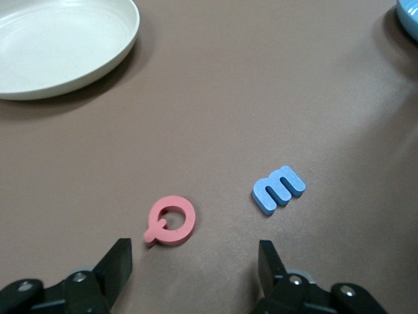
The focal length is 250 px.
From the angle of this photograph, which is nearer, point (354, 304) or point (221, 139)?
point (354, 304)

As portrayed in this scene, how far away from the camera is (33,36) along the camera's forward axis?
0.961 feet

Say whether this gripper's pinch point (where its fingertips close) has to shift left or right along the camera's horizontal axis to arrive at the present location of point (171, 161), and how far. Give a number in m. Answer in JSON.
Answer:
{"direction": "left", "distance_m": 0.022}

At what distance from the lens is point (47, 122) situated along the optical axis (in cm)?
22.8

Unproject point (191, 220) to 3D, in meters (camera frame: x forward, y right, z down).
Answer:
(0.169, -0.013, 0.041)

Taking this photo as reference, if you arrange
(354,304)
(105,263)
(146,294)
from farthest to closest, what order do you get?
(146,294) > (105,263) > (354,304)

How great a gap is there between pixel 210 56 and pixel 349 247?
0.23m

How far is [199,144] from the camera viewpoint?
0.21m

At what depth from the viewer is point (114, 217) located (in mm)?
179

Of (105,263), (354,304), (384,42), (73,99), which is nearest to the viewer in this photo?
(354,304)

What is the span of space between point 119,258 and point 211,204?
7.3 centimetres

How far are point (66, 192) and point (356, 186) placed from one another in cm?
22.0

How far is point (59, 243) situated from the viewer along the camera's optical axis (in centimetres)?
16.9

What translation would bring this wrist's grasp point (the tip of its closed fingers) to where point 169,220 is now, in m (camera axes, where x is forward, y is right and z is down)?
(0.013, -0.018, -0.020)

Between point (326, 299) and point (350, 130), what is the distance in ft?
0.53

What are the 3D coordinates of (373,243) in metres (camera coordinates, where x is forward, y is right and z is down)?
(0.168, 0.108, 0.055)

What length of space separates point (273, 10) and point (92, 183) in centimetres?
30.9

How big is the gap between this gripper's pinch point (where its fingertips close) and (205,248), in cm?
0.9

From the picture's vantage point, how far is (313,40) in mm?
294

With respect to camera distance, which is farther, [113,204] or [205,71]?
[205,71]

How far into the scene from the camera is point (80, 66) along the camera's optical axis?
265mm

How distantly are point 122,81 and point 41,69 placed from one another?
0.297 ft

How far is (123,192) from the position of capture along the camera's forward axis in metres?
0.19

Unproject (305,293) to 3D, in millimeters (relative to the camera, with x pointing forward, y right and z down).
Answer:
(101, 38, 53)

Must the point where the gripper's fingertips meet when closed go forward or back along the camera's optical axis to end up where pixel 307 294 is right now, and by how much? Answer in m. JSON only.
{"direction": "back", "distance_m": 0.063}

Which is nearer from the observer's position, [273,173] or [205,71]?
[273,173]

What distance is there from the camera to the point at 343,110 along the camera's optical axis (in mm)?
233
